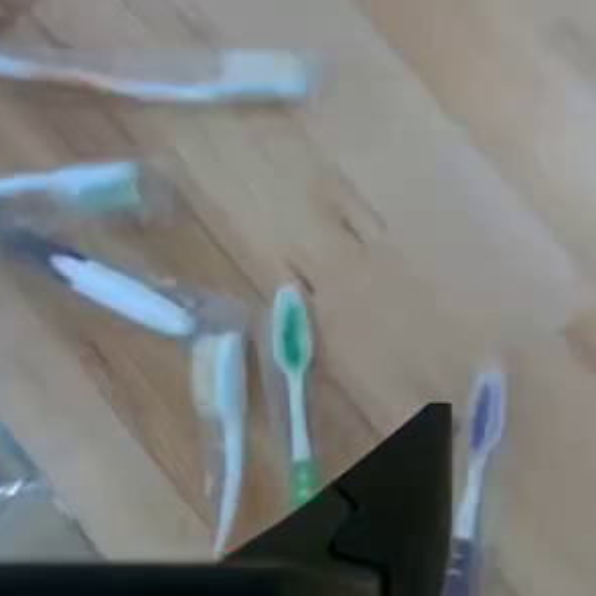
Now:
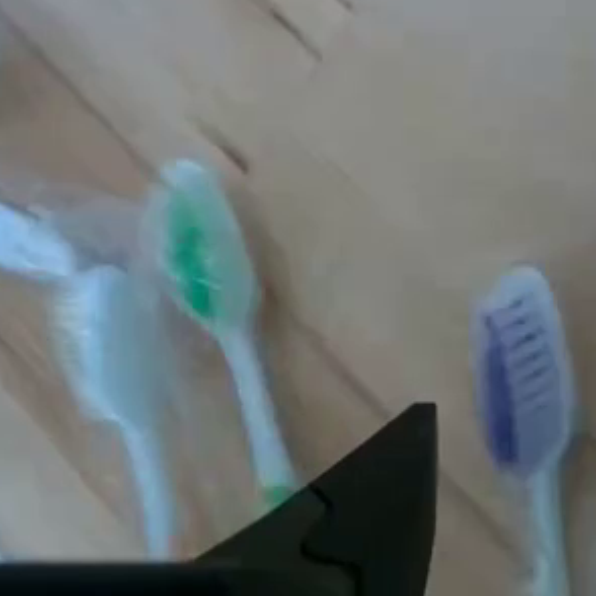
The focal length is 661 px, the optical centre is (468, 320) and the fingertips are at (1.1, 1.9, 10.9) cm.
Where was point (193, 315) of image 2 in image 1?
[281, 365]
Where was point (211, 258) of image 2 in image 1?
[300, 337]
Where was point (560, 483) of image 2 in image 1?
[487, 460]
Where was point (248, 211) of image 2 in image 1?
[311, 314]
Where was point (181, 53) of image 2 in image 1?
[285, 228]
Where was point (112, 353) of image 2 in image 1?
[229, 381]
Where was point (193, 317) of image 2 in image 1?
[280, 366]
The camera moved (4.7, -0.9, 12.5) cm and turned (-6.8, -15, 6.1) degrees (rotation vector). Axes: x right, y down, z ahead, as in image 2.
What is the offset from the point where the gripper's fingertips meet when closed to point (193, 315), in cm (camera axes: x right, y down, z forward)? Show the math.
Match in image 1: (281, 365)
Lens distortion: small
Corrected for the turn = (281, 365) rotated by (6.8, 15, -6.1) degrees = (460, 296)
Parallax in x = 460 − 193 = 267 px
Pixels from centre = 460 − 468 = -8 px
Depth = (focal length × move right − pixels from centre × move ahead) / parallax = (661 × 4.7 − (-8) × 12.5) / 267 = (3106.7 − (-100)) / 267 = 3206.7 / 267 = 12.0 cm
Right of the camera = (x − centre x) × depth / focal length = (193 − 468) × 12.0 / 661 = -5.0 cm
Down from the camera = (y − centre y) × depth / focal length = (315 − 320) × 12.0 / 661 = -0.1 cm
From the fingertips = (right, down, depth) − fingertips = (-5.0, -0.1, 12.0) − (1.1, 1.9, 10.9) = (-6.1, -2.0, 1.1) cm
Between the fingers? no
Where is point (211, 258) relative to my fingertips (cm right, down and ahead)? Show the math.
Match in image 1: (300, 337)
Lens distortion: small
Corrected for the turn = (300, 337) rotated by (6.8, 15, -6.1) degrees = (475, 267)
Parallax in x = 475 − 211 = 264 px
Pixels from centre = 475 − 468 = 7 px
Depth = (focal length × move right − pixels from centre × move ahead) / parallax = (661 × 4.7 − 7 × 12.5) / 264 = (3106.7 − 87.5) / 264 = 3019.2 / 264 = 11.4 cm
Right of the camera = (x − centre x) × depth / focal length = (211 − 468) × 11.4 / 661 = -4.4 cm
Down from the camera = (y − centre y) × depth / focal length = (258 − 320) × 11.4 / 661 = -1.1 cm
From the fingertips = (right, down, depth) − fingertips = (-4.4, -1.1, 11.4) − (1.1, 1.9, 10.9) = (-5.5, -3.0, 0.5) cm
Between the fingers? no
